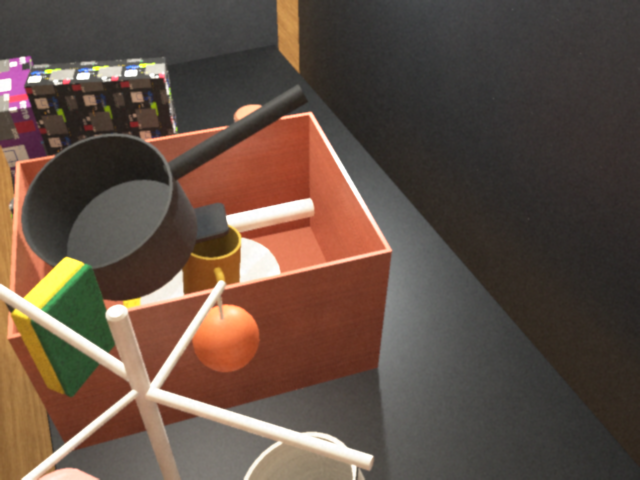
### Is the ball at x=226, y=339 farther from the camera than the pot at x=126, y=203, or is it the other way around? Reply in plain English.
The pot is the more distant one.

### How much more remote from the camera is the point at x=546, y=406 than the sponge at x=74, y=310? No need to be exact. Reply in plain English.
I'd say 352 millimeters.

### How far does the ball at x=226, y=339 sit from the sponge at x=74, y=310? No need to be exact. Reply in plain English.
I'd say 121 millimeters.

